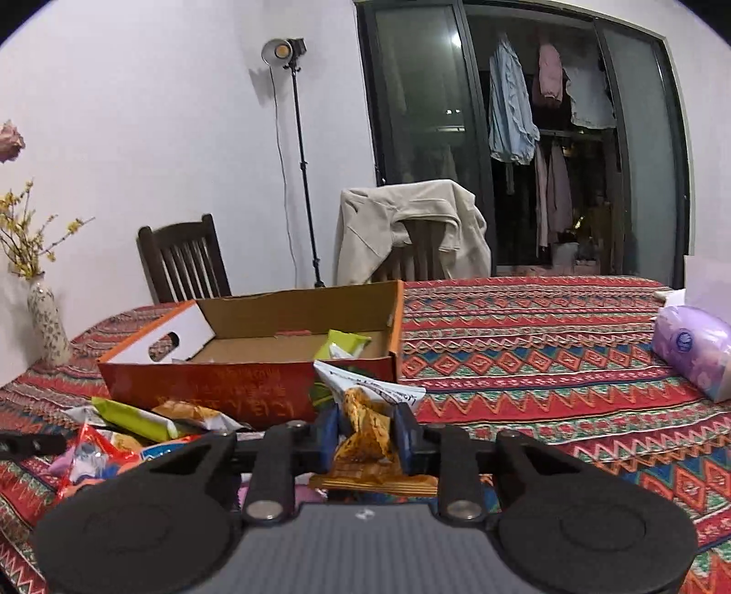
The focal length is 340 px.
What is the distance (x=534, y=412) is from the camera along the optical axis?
263 millimetres

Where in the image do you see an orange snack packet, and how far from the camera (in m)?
[365,437], 0.117 m

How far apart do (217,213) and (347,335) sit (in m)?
1.154

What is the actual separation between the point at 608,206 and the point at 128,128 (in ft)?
13.522

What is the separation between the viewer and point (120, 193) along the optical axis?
762mm

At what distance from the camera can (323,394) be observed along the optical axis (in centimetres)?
26.0

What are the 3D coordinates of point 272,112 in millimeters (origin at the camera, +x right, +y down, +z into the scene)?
(-540, -1255, 1617)

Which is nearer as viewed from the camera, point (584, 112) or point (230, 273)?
point (230, 273)

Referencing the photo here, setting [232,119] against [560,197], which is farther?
[560,197]

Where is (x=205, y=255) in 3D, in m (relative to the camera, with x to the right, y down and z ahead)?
(-0.617, -0.285, 1.177)

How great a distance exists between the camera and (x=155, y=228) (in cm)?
92.9

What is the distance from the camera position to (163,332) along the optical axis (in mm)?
410

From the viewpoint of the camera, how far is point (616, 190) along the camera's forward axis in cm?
269.2

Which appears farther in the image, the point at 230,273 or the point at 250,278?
the point at 250,278

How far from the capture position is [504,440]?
0.086 m

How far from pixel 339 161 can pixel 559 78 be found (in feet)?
6.168

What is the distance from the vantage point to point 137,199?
2.743ft

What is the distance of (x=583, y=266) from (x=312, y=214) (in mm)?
2974
